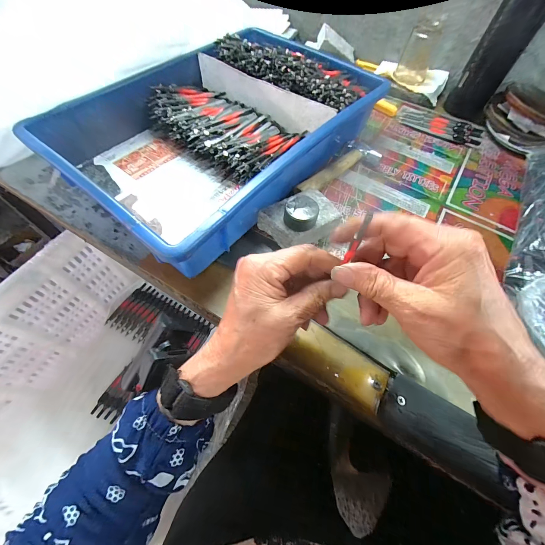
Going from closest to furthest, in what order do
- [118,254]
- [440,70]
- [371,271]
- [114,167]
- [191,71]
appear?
[371,271] < [118,254] < [114,167] < [191,71] < [440,70]

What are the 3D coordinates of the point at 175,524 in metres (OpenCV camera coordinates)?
(-0.122, 0.316, 0.327)

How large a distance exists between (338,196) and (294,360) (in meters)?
0.236

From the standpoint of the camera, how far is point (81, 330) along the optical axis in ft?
1.869

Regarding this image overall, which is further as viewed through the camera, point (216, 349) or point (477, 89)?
point (477, 89)

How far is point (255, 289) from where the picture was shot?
0.590ft

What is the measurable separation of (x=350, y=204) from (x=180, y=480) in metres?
0.358

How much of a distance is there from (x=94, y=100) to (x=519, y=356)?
495mm

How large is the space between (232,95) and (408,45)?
0.344 m

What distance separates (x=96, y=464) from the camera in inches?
7.91

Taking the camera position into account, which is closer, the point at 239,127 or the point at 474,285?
the point at 474,285

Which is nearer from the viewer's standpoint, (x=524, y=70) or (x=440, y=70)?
(x=524, y=70)

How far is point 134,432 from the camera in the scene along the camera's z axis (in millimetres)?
191

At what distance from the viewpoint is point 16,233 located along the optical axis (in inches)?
40.32

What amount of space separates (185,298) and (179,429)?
5.19 inches

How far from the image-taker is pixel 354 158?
1.286 ft

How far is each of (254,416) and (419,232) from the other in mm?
374

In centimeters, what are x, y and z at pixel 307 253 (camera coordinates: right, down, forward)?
(2.5, -1.4, 18.9)

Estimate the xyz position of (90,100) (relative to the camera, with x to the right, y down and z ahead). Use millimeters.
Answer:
(-239, -226, 336)

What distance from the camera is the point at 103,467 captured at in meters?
0.197

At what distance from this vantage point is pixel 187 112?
36.8 cm

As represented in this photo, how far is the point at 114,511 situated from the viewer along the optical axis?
19.0 centimetres

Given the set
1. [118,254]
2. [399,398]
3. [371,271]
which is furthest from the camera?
[118,254]
